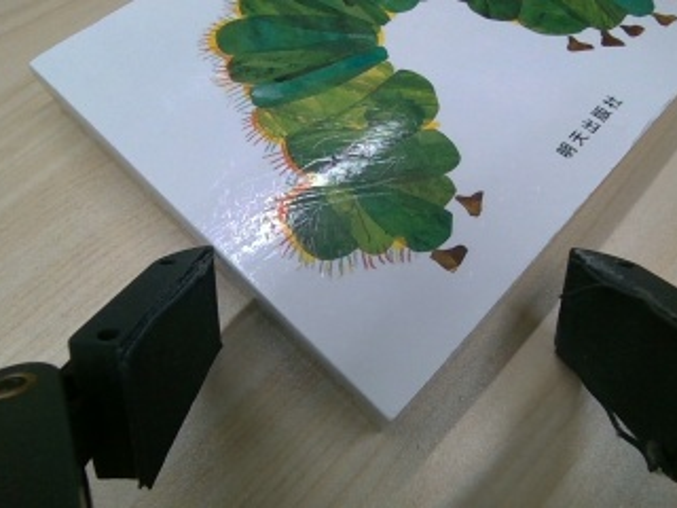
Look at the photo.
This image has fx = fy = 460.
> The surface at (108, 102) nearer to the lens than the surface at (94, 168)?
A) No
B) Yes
B) Yes
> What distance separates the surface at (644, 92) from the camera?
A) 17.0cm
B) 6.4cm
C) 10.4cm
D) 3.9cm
C) 10.4cm
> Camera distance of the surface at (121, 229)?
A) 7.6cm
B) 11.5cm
B) 11.5cm
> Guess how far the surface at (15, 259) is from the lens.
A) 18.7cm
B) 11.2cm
B) 11.2cm
